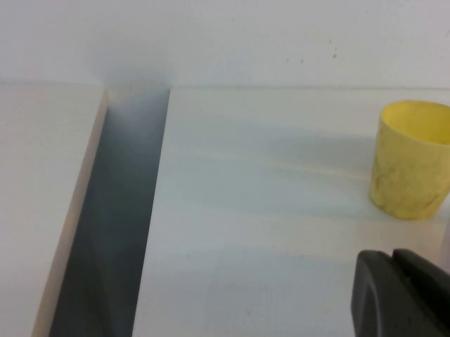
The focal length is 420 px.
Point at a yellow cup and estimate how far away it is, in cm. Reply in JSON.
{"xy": [410, 187], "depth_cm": 34.6}
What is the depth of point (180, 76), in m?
0.590
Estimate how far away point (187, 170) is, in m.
0.430
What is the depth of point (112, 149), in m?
0.662
